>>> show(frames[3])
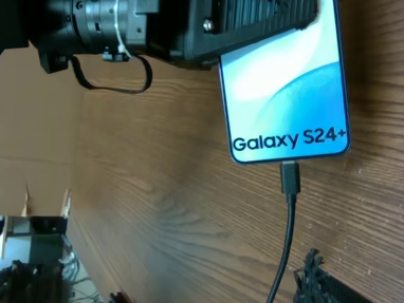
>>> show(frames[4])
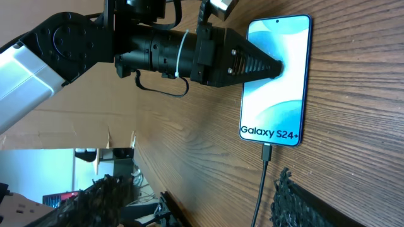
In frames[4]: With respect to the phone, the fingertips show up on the left side of the frame.
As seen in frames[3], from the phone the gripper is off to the left.
